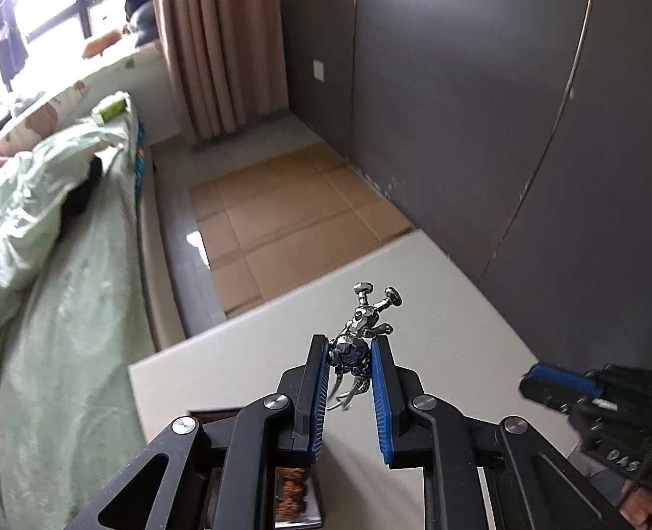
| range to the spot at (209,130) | 136 cm |
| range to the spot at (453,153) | 70 cm |
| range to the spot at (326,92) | 115 cm |
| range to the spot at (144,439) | 26 cm |
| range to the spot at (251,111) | 144 cm |
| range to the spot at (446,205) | 81 cm |
